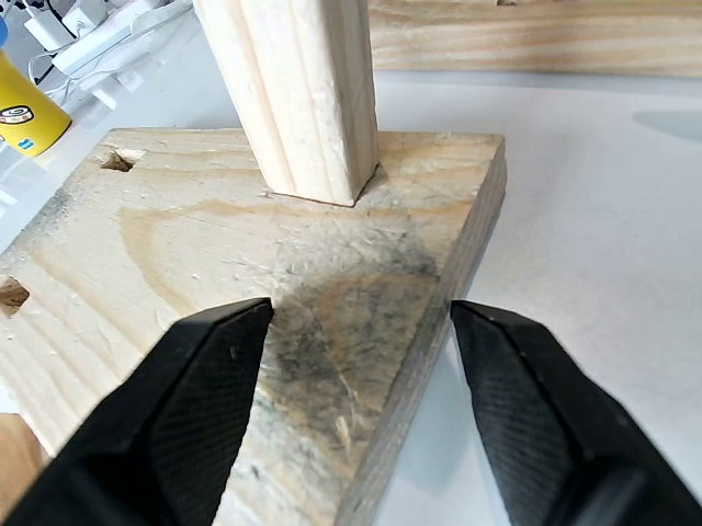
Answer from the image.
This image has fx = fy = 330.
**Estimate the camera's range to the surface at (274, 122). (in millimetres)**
103 mm.

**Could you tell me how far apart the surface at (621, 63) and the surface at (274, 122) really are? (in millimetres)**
159 mm.

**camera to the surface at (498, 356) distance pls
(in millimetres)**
70 mm.

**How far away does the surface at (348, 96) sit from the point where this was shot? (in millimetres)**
93 mm.

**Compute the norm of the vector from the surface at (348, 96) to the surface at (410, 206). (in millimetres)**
36 mm.

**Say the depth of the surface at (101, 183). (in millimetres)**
177 mm.

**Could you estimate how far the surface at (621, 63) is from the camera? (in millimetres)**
148 mm.

